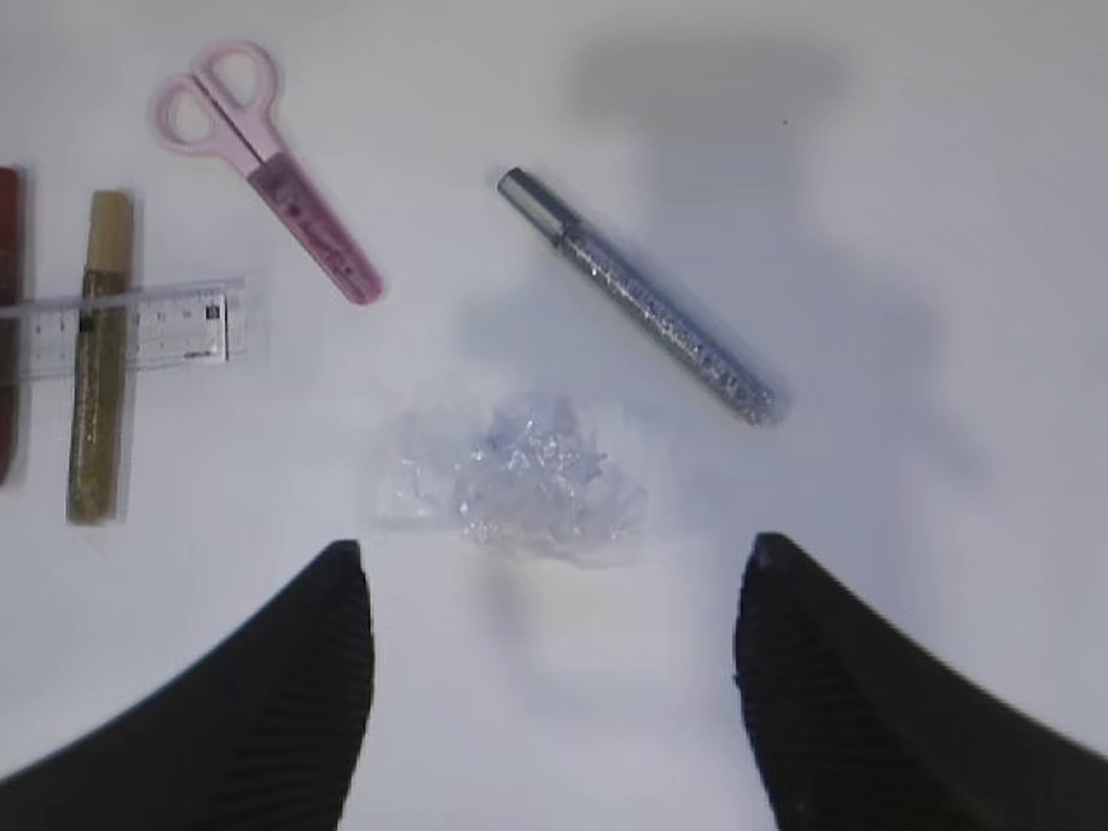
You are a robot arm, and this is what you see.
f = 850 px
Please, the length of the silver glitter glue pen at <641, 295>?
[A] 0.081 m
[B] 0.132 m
[B]
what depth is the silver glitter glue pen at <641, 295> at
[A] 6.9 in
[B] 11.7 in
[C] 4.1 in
[B]
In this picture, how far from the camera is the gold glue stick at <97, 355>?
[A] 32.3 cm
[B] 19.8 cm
[A]
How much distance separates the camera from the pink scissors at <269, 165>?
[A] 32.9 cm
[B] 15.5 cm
[A]
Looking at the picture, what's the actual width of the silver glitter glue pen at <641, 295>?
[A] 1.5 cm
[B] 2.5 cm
[A]
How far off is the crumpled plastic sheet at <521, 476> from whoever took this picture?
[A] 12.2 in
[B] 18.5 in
[A]
